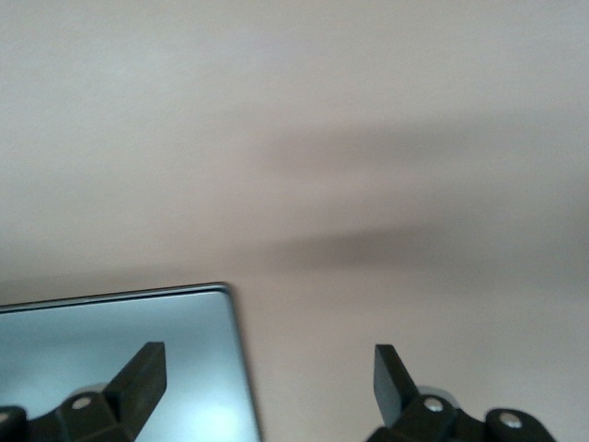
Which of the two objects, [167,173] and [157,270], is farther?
[157,270]

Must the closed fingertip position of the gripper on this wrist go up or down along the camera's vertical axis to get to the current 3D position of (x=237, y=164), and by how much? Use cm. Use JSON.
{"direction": "up", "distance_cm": 10.5}

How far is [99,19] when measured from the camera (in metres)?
0.248

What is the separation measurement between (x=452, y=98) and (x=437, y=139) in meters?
0.031

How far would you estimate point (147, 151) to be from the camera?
0.276 meters

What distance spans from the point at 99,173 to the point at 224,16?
153mm

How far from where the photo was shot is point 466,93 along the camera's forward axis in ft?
0.872

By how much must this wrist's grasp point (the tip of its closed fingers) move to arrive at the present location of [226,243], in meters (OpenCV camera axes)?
(-0.048, -0.042, 0.137)

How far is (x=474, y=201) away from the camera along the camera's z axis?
0.958 ft

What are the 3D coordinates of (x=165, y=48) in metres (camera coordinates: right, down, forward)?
(-0.095, -0.125, 0.254)

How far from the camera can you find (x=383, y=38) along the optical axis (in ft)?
0.832

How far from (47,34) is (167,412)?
338 millimetres

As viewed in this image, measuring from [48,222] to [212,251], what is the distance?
0.137 metres

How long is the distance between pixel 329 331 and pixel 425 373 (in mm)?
108

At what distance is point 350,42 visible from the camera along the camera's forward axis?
25.4 centimetres

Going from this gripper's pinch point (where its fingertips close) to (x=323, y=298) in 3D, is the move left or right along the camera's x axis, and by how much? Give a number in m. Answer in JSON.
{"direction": "right", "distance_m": 0.035}

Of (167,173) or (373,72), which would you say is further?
(167,173)

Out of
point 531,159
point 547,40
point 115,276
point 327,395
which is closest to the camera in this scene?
point 547,40

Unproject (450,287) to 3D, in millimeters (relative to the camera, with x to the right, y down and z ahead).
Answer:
(137, 58, 317)

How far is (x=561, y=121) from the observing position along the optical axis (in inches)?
10.74

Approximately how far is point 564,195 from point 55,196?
0.417 m

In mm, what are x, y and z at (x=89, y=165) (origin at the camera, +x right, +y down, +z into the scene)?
(-164, -45, 279)

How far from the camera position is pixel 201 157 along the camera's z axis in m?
0.278

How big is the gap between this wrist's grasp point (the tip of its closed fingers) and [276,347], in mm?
180

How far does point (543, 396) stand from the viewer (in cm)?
35.7

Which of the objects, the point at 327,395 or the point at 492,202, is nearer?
the point at 492,202

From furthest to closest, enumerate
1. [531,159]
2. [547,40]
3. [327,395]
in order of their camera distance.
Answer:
[327,395]
[531,159]
[547,40]
